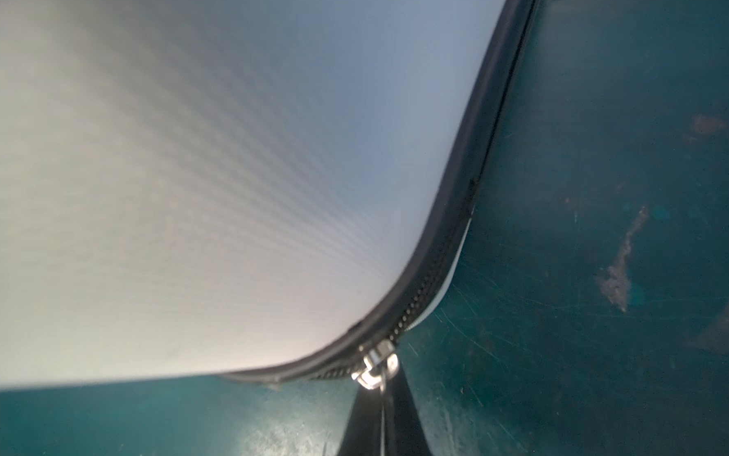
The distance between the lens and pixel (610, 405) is 132 millimeters.
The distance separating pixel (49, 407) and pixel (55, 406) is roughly 7 millimeters.
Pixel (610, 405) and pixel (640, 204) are 103 millimeters apart.
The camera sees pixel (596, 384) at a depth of 135 millimeters.
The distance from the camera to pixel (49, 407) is 259 millimeters.
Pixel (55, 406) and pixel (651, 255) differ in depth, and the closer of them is pixel (651, 255).
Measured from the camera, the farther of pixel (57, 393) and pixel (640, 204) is pixel (57, 393).
